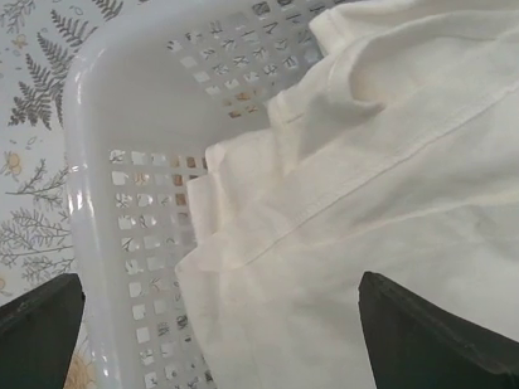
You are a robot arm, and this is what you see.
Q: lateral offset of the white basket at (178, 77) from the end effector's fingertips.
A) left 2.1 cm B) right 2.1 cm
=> A
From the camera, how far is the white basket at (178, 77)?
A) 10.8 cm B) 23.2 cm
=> B
